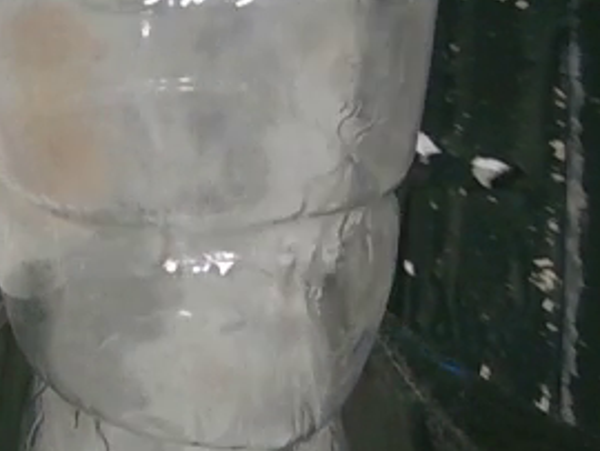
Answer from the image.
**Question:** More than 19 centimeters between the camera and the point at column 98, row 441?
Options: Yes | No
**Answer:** No

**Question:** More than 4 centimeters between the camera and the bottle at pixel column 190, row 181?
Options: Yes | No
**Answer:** Yes

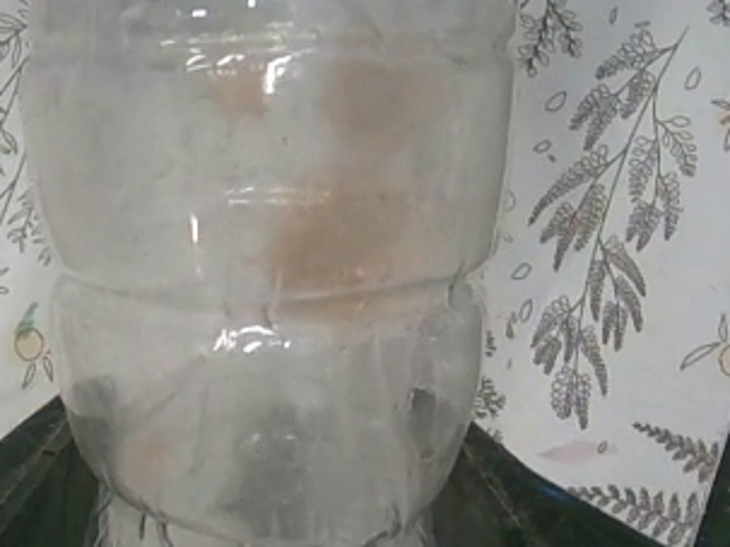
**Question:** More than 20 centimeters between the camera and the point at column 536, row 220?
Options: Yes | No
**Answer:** Yes

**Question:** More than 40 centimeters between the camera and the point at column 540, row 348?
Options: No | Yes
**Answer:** No

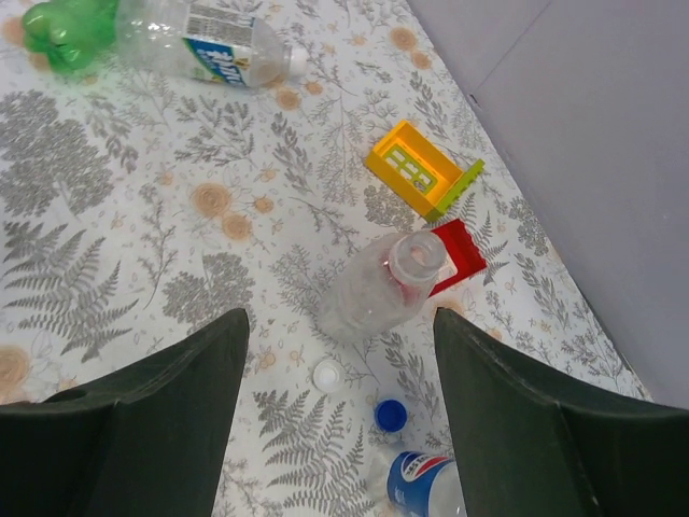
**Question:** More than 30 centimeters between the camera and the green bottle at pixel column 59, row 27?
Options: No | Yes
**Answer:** Yes

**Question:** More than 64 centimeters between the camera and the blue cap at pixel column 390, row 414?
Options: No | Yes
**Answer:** No

